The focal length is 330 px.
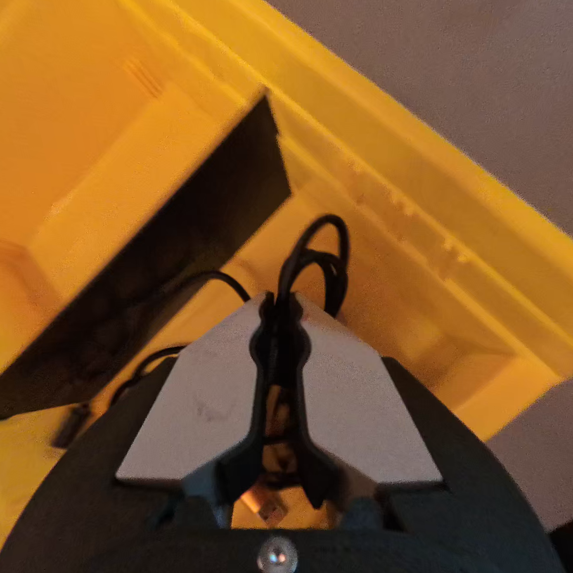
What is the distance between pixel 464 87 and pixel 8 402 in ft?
0.944

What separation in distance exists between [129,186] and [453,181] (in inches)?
8.54

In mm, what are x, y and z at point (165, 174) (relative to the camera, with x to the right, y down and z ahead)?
(-82, -73, 235)

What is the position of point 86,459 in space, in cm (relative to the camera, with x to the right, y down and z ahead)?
(-4.1, 3.6, 6.3)

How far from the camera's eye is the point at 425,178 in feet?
0.333

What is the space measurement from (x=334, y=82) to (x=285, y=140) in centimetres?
5.7

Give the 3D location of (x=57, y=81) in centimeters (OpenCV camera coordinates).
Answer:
(-13.3, -11.6, 20.7)

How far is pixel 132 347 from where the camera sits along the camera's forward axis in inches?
7.87

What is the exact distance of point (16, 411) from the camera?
15.9cm

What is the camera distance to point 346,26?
227mm

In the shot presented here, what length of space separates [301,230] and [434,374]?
109 millimetres

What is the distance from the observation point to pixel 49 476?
6.0 centimetres

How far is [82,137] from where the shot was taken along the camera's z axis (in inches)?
9.23

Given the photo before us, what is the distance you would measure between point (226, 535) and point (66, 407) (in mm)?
194

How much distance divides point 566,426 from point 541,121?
0.155 meters

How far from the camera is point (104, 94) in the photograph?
0.745 ft

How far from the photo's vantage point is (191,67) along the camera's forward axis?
190mm

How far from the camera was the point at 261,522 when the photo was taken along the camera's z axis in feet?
0.563
